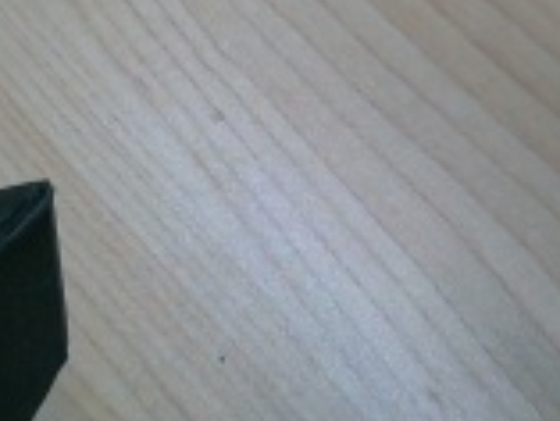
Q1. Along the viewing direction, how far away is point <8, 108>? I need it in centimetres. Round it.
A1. 17 cm.

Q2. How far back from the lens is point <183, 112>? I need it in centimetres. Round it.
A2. 16 cm.

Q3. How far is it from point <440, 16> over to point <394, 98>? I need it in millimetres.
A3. 26 mm.

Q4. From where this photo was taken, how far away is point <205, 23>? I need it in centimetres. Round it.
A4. 18 cm.

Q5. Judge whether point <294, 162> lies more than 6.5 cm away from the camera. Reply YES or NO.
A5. YES.

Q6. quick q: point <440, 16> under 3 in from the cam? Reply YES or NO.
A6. NO.

